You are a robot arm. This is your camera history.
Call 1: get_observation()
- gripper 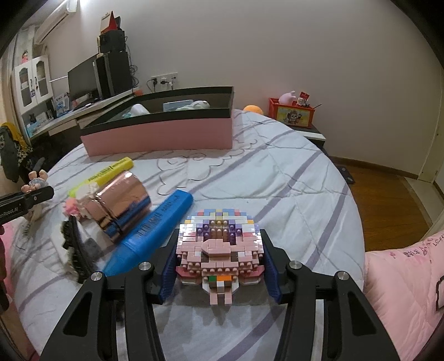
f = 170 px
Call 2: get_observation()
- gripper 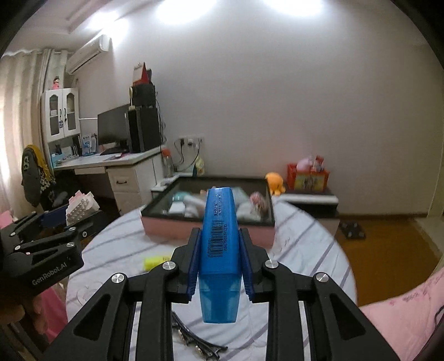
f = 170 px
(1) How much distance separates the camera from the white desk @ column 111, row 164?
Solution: It's 110.8cm away.
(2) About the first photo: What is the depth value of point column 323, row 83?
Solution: Estimated at 100.4cm.
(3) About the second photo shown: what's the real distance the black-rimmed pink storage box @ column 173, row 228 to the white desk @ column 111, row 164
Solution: The distance is about 108.8cm.
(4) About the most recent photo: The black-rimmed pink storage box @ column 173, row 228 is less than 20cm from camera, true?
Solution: No
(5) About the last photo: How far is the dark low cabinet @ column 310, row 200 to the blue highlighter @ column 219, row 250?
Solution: I'd say 120.7cm.
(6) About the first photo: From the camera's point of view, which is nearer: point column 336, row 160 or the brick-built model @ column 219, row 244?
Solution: That would be the brick-built model @ column 219, row 244.
